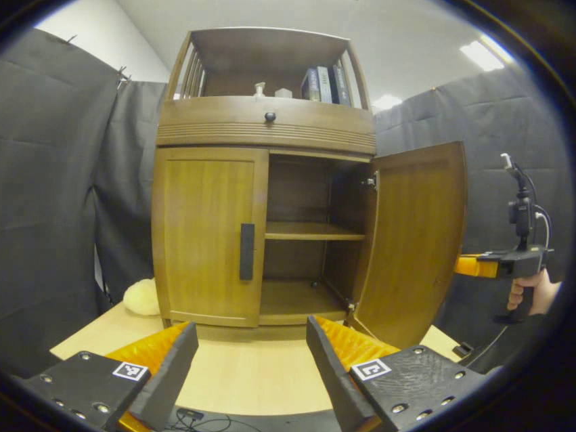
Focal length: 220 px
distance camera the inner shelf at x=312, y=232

Close to 56.8cm.

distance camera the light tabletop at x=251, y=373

Close to 39.4cm.

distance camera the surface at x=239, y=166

Close to 46.8cm.

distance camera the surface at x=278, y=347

Close to 53.8cm.

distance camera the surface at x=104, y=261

Close to 82.3cm.

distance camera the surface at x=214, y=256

Close to 48.1cm.

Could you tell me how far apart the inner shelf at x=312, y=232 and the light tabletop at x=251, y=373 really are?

Estimated: 44.8cm.

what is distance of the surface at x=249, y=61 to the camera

Maybe 68.2cm.

